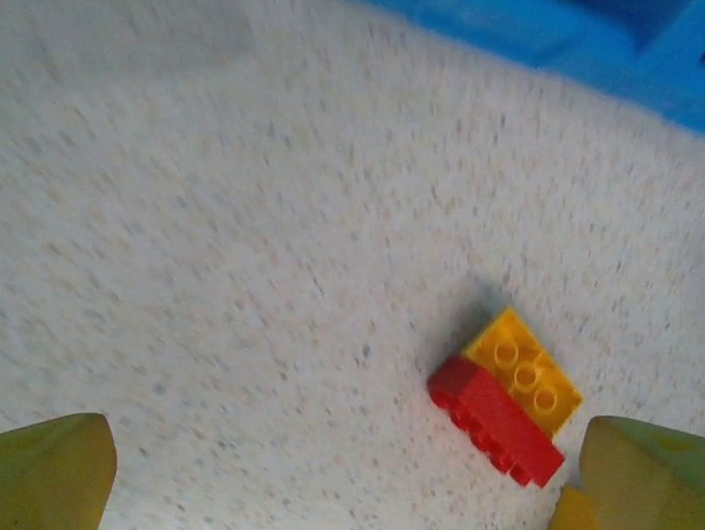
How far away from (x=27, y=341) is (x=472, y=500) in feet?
0.726

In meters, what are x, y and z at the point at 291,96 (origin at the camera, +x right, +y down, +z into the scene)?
(-0.029, -0.080, 0.242)

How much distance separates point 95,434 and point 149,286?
142mm

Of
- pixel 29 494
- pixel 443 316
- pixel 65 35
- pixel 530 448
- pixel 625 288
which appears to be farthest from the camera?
pixel 625 288

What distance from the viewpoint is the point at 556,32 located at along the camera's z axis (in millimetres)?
225

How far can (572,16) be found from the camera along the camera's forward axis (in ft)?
0.734

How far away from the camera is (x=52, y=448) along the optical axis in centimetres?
7.6

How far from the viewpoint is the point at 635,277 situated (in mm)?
301

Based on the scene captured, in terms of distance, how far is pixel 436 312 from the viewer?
263 mm

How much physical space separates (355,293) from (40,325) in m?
0.137

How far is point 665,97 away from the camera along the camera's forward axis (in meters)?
0.255

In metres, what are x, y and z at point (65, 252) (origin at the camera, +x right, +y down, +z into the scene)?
(-0.120, -0.005, 0.211)

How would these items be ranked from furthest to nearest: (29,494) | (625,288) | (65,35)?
(625,288) → (65,35) → (29,494)

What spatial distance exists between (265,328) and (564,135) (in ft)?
0.638

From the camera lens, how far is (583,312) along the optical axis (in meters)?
0.290

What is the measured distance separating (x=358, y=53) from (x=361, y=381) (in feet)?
0.523

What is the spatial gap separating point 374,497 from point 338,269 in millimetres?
111

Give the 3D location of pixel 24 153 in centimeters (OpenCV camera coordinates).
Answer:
(-13.6, -4.6, 20.7)

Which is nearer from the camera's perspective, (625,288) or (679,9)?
(679,9)

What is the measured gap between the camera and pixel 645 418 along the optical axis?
30.1cm

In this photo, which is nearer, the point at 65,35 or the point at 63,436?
the point at 63,436

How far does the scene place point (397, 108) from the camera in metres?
0.258
